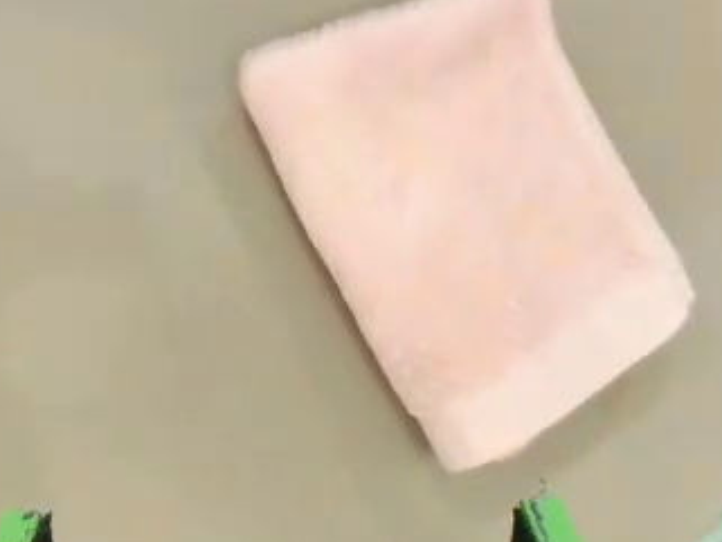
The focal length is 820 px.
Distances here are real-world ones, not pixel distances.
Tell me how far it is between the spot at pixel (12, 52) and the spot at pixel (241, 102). 13.2 centimetres
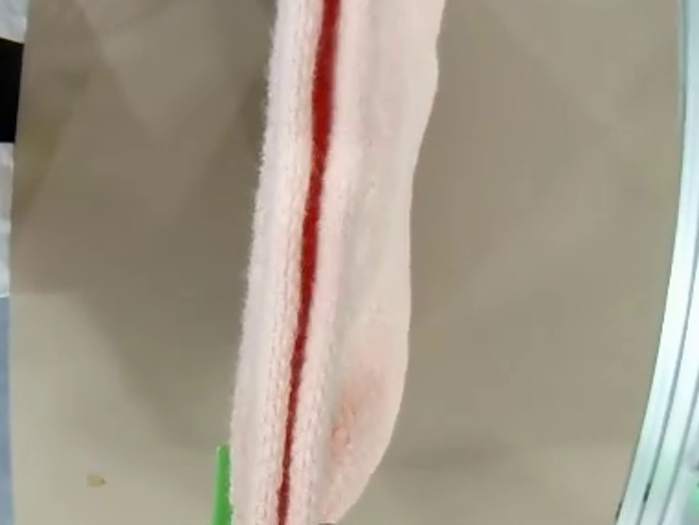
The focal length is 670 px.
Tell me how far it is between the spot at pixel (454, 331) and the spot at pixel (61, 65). 42.6 centimetres
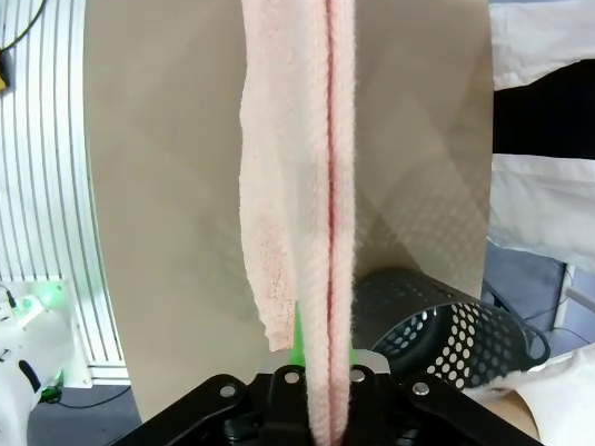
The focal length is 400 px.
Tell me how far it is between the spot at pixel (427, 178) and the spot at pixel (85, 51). 52.3 centimetres
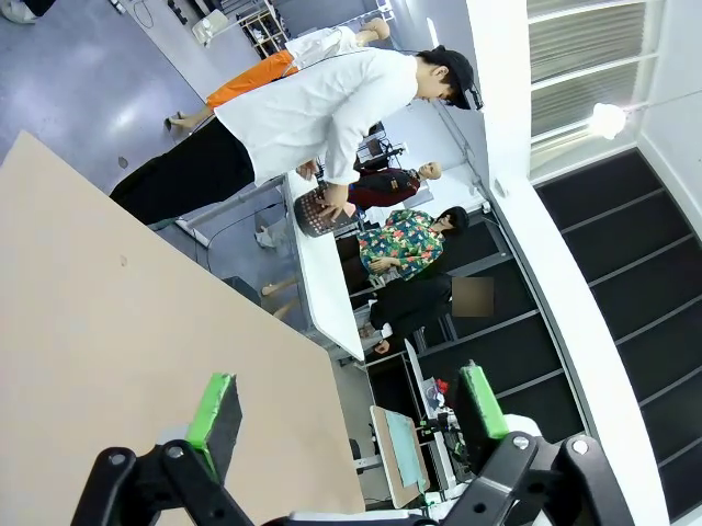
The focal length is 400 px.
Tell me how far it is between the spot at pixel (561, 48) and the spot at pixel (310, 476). 405.0 centimetres
